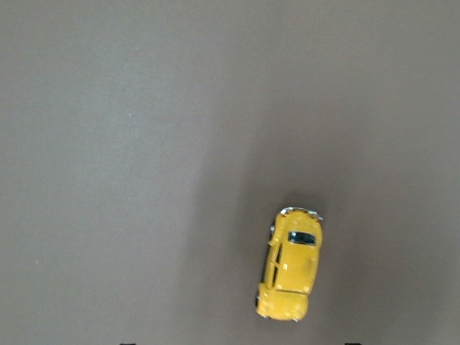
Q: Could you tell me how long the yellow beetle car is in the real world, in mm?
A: 100mm
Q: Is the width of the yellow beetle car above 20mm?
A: yes
